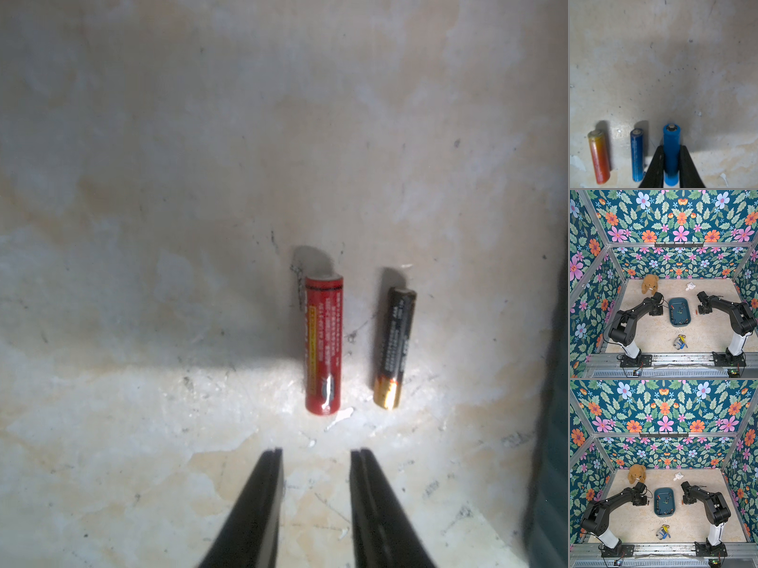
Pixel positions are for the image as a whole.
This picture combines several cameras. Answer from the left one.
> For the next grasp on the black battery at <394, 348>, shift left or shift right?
right
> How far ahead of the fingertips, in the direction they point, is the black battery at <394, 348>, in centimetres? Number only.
3.1
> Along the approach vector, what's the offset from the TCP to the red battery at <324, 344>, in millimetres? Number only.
26
